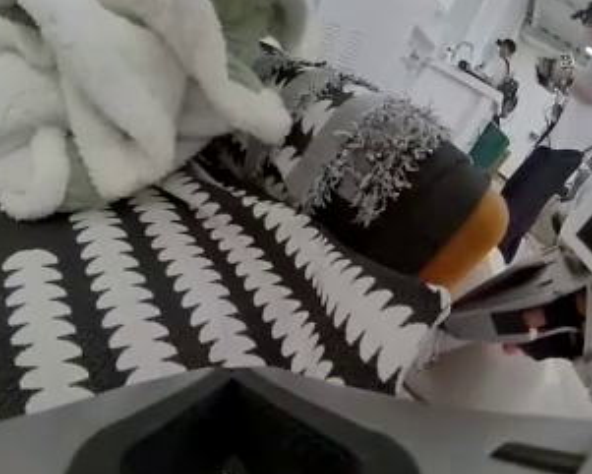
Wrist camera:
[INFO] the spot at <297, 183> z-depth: 33.8 cm
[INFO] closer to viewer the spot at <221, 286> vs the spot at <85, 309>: the spot at <85, 309>
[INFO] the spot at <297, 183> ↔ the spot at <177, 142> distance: 14.4 cm
